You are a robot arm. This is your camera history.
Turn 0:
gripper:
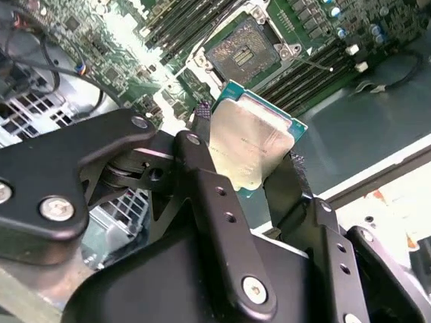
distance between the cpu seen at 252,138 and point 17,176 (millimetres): 100
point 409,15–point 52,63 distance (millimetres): 360
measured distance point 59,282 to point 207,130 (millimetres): 81
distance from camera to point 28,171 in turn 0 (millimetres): 67
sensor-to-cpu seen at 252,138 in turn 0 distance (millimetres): 144
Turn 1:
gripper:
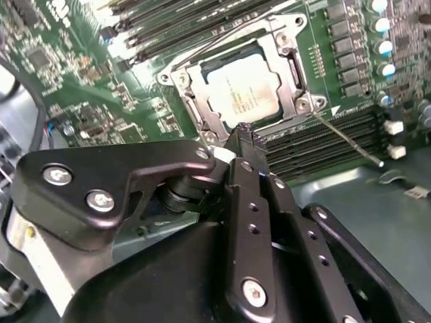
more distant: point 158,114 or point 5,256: point 158,114
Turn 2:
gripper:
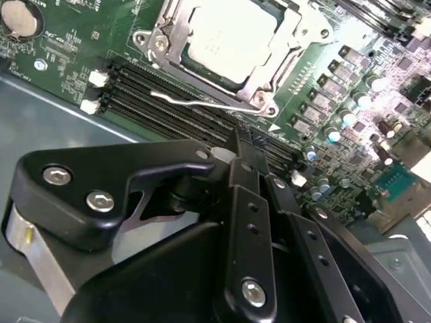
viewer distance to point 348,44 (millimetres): 177
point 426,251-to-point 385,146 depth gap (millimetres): 29
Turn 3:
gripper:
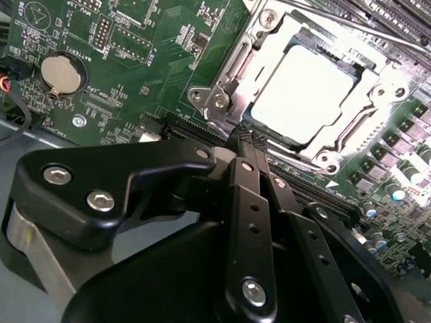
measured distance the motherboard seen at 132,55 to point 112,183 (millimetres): 97
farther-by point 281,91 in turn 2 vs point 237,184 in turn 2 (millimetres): 93
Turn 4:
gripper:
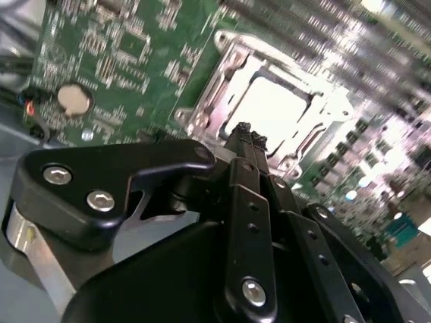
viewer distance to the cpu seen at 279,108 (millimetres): 191
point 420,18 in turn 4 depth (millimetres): 166
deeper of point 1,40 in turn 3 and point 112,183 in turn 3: point 1,40 in turn 3
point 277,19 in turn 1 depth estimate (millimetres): 185
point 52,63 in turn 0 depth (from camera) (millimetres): 321
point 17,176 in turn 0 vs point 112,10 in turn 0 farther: point 112,10 in turn 0
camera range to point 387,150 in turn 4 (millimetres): 208
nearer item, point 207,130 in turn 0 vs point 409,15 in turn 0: point 207,130 in turn 0
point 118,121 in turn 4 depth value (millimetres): 208
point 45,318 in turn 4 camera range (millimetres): 133
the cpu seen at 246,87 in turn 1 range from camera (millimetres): 200
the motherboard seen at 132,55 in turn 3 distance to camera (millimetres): 155
